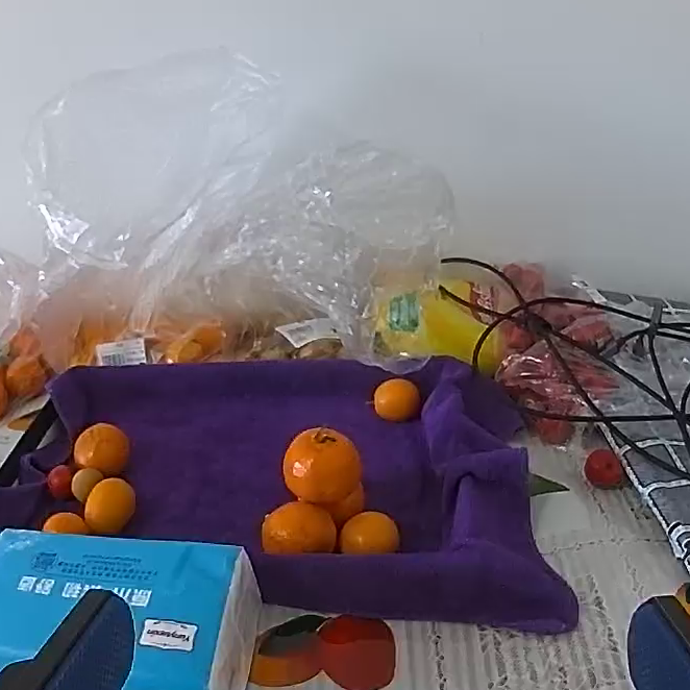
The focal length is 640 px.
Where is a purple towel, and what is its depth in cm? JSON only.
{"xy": [210, 434], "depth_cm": 48.4}
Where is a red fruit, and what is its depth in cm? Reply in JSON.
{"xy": [604, 467], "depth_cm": 41.9}
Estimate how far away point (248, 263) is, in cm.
45.6
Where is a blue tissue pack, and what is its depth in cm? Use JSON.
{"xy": [192, 594], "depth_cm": 29.0}
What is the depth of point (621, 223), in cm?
58.2
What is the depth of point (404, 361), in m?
0.493
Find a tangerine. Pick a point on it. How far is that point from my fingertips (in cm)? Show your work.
Where the fingertips would meet: pixel (387, 598), depth: about 12.9 cm
Tangerine: pixel (319, 467), depth: about 35.4 cm
Ahead = object depth - fingertip depth = 35.4 - 12.9 = 22.5 cm
Right of the fingertips: about -3.6 cm
Down from the fingertips: about -1.1 cm
Total distance = sqrt(ahead^2 + right^2 + down^2) = sqrt(22.5^2 + (-3.6)^2 + (-1.1)^2) = 22.8 cm
